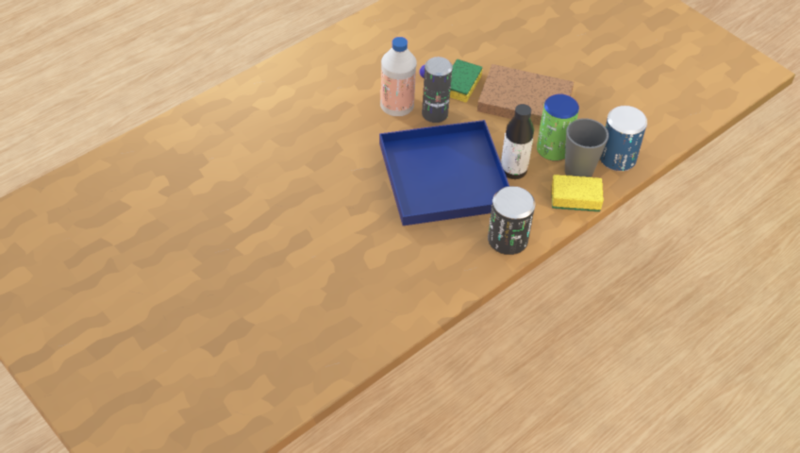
The camera depth at the cup near (584,146) is 2.05 metres.
The difference in camera distance, the point at (610,276) minus the point at (135,420), is 1.12 metres.
A straight line from the tray near (442,171) to the point at (277,351) would be 0.50 metres long.
Of the pair the sponge near (464,79) and the point at (455,289), the one farther out is the sponge near (464,79).
From the lens, the can near (556,125) is about 2.09 metres away.
Seen from the camera, the tray near (442,171) lies at a depth of 2.14 metres.
Looking at the point at (402,183) and the point at (783,186), the one further back is the point at (783,186).
The Euclidean distance from the cup near (584,146) to the can near (556,125) measures 0.08 metres.
